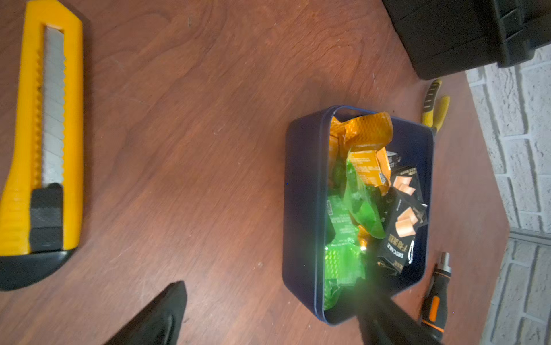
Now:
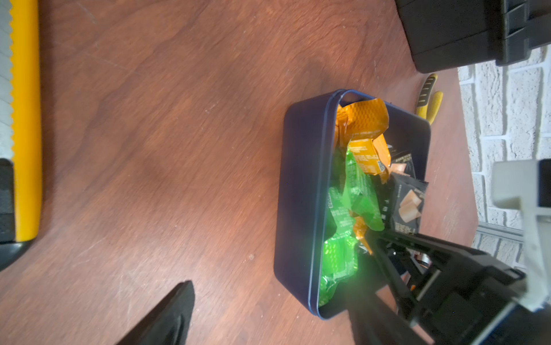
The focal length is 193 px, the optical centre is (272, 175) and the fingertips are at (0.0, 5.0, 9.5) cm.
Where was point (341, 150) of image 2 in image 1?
[343, 160]
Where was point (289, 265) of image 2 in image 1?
[294, 271]
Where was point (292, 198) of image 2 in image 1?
[295, 207]
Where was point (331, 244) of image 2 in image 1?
[331, 250]
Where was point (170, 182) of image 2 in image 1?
[184, 197]
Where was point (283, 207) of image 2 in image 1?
[288, 215]
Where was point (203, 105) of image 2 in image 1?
[212, 128]
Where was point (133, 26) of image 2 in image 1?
[153, 69]
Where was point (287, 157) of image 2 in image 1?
[289, 169]
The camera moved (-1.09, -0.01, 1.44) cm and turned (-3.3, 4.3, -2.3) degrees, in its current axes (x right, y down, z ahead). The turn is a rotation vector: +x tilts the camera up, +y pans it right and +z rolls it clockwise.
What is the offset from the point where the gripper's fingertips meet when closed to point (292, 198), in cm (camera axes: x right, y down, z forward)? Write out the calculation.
Match in image 1: (295, 207)
Lens distortion: small
Corrected for the turn = (295, 207) rotated by (3.3, -4.3, 2.3) degrees = (279, 196)
Disparity in x = 279 - 292 = -13 px
Pixels from centre = 279 - 272 = 7 px
Depth = (focal length * move right - pixels from centre * move ahead) / disparity = (193 * (-1.09) - 7 * 1.44) / (-13) = (-210.37 - 10.08) / (-13) = -220.45 / (-13) = 17.0 cm
Right of the camera: about 1.8 cm
Down from the camera: about 1.8 cm
From the fingertips = (right, down, depth) - fingertips = (1.8, 1.8, 17.0) - (0.0, 5.0, 9.5) = (1.8, -3.2, 7.5) cm
If I closed now, would that point be between the fingertips? no
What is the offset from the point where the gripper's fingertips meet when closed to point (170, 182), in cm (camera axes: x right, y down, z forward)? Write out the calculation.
Match in image 1: (184, 197)
Lens distortion: small
Corrected for the turn = (184, 197) rotated by (3.3, -4.3, 2.3) degrees = (166, 182)
Disparity in x = 166 - 170 = -4 px, too small to triangulate
Estimated depth: about 14.0 cm
Right of the camera = (x - centre x) * depth / focal length = (170 - 272) * 14.0 / 193 = -7.4 cm
Down from the camera = (y - centre y) * depth / focal length = (182 - 175) * 14.0 / 193 = 0.5 cm
From the fingertips = (right, down, depth) - fingertips = (-7.4, 0.5, 14.0) - (0.0, 5.0, 9.5) = (-7.4, -4.5, 4.5) cm
If I closed now, would that point be between the fingertips? no
